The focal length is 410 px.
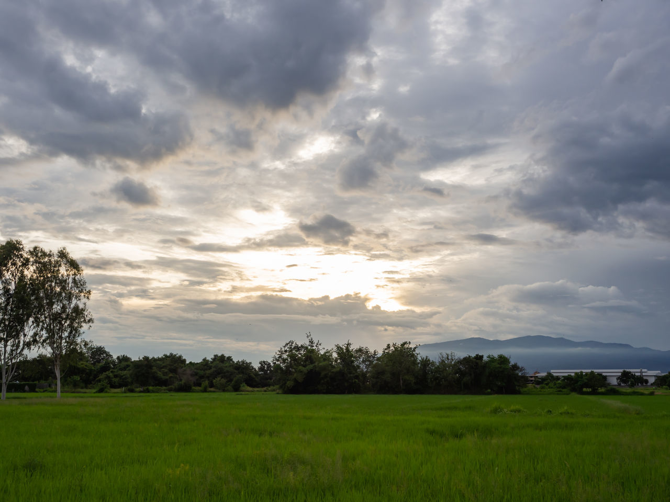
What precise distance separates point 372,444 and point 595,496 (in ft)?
18.4

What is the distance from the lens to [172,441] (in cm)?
1114

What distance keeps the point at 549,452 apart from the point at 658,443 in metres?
3.62

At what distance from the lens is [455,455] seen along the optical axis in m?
8.95

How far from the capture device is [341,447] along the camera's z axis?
9.81m

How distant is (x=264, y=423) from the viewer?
1581 centimetres

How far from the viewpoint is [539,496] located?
19.5 feet

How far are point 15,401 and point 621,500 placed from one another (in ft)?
161

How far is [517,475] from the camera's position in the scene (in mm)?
7125

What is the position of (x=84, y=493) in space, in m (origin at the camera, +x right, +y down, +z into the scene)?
(-3.72, 3.60, 6.05)

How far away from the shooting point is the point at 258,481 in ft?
21.6

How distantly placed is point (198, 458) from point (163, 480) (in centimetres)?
198

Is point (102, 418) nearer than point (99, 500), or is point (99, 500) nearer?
point (99, 500)

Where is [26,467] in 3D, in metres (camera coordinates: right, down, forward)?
(-5.82, 4.10, 7.71)

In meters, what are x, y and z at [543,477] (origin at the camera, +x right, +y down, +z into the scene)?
(3.68, 3.99, 7.19)

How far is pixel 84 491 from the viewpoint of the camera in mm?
6184

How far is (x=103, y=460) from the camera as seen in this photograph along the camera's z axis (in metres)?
8.37

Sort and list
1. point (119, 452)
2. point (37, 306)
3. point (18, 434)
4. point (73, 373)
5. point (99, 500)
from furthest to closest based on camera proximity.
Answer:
point (73, 373) > point (37, 306) > point (18, 434) > point (119, 452) > point (99, 500)

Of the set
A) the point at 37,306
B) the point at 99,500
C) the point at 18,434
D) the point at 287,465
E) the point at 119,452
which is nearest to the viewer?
the point at 99,500

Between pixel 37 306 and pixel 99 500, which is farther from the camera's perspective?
pixel 37 306

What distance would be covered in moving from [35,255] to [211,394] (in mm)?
36017

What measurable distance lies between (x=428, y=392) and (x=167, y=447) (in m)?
76.3

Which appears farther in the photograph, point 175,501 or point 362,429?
point 362,429
